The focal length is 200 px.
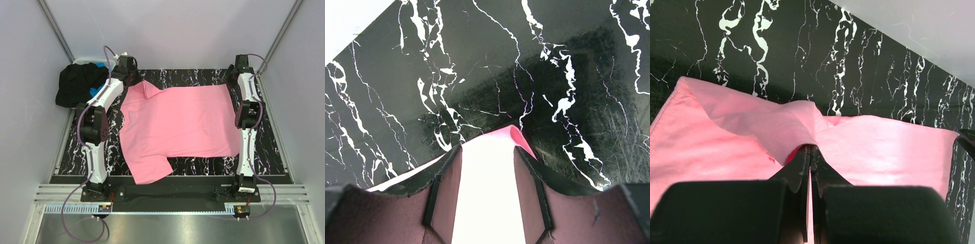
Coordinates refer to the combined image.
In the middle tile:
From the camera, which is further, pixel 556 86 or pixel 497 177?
pixel 497 177

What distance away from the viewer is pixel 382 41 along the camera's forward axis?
19.3 centimetres

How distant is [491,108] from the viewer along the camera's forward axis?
17.0cm

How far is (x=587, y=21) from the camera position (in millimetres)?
130

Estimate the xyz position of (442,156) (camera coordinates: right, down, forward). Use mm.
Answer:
(-48, 33, 202)

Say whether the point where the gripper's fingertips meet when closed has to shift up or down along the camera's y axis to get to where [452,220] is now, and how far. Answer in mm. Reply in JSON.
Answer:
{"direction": "down", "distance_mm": 36}

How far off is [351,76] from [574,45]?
0.23 meters

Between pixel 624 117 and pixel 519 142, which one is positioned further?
pixel 519 142

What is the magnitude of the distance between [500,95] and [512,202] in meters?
0.10

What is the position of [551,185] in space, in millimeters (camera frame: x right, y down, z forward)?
(24, 23, 76)

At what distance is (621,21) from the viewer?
12.4 cm

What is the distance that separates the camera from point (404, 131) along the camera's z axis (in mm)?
211

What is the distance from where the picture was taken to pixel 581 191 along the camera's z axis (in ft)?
0.21

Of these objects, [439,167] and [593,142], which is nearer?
[439,167]

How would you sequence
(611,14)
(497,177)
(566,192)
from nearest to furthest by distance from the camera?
(566,192) < (611,14) < (497,177)

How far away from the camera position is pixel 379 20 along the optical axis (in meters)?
0.19

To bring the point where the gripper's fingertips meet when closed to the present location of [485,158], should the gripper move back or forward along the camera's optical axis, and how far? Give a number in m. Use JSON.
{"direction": "forward", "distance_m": 0.037}

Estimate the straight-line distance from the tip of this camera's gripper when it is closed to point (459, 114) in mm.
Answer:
50

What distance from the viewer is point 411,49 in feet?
0.60

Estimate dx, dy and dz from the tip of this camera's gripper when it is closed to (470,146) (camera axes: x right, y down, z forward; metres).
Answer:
(-0.016, 0.001, 0.037)

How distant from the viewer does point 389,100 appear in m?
0.21

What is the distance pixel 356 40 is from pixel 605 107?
0.790 feet

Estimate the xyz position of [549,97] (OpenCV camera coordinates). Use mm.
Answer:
(45, -20, 151)

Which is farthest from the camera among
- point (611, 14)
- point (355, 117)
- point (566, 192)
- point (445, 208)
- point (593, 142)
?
point (355, 117)

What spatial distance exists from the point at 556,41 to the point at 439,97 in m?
0.11

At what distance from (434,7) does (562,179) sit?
165mm

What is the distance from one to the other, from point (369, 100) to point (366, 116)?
0.069ft
